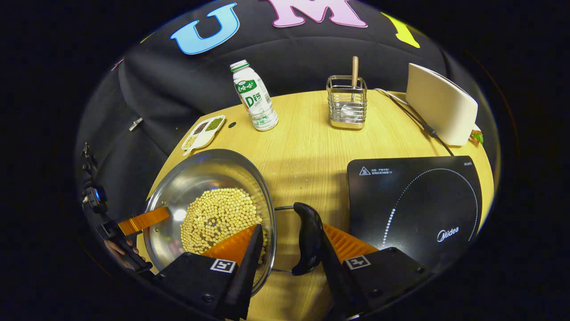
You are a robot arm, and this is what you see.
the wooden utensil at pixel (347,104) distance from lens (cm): 24
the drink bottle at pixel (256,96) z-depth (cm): 27
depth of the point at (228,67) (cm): 43
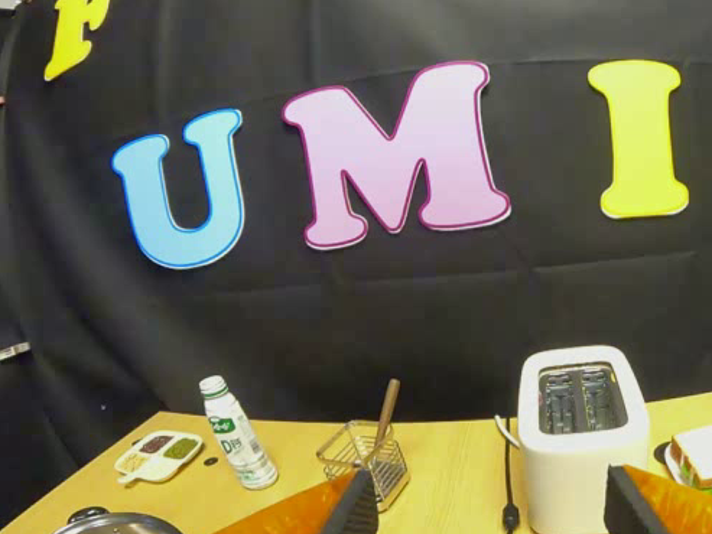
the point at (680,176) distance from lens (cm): 67
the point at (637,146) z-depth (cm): 68
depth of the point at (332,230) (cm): 85
